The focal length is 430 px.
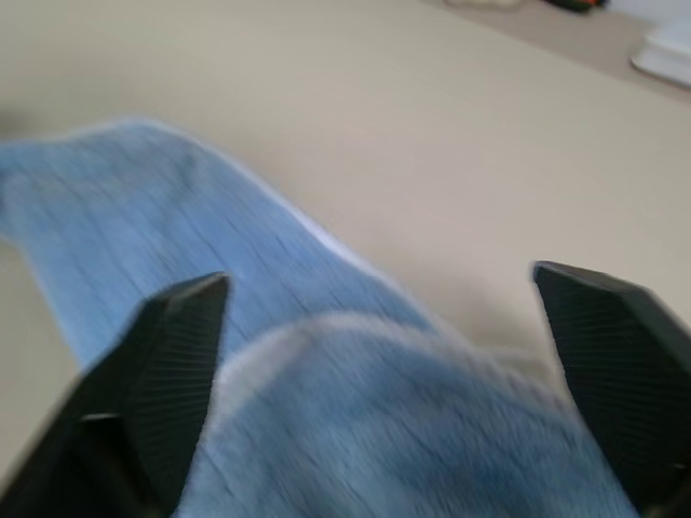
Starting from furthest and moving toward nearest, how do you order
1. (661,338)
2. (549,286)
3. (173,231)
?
1. (173,231)
2. (549,286)
3. (661,338)

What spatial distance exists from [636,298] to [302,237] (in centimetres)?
12.6

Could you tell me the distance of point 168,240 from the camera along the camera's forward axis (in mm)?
167

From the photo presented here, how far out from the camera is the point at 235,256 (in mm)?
167

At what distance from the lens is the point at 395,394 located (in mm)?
121

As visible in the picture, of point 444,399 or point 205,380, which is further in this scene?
point 444,399

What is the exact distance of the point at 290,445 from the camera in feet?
0.394

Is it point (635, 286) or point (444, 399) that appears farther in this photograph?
point (444, 399)

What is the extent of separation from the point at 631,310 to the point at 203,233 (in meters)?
0.147

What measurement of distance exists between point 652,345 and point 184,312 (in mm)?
77

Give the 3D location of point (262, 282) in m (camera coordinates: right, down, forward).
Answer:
(-0.029, 0.009, 0.160)

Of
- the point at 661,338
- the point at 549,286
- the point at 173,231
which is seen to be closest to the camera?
the point at 661,338

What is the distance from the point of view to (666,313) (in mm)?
70

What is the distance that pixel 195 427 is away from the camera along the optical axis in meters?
0.077

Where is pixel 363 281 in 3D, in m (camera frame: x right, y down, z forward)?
(0.009, 0.009, 0.165)

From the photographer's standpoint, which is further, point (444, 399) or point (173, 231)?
point (173, 231)

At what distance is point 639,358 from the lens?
0.067m

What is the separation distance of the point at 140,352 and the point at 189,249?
4.20 inches

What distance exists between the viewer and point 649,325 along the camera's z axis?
0.219ft

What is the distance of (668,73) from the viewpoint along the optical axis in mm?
370

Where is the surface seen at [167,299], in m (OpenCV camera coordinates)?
(-0.031, 0.007, 0.076)

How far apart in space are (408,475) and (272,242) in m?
0.101

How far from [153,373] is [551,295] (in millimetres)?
83
